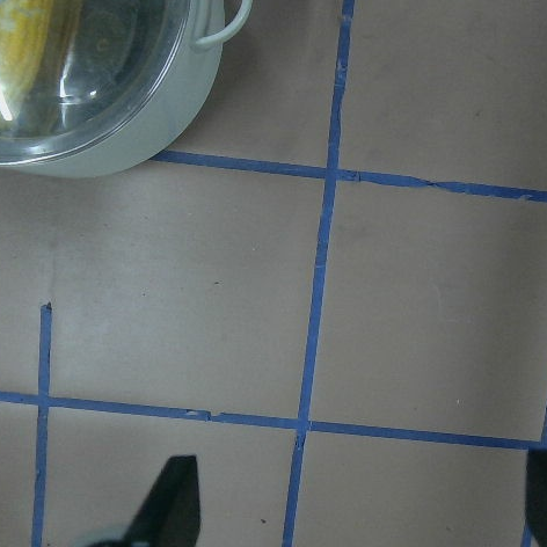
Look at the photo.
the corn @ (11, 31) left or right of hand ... left
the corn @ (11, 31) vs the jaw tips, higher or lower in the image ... higher
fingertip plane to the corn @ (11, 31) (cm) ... 22
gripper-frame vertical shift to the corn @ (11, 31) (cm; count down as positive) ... -19
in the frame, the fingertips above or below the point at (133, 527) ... above
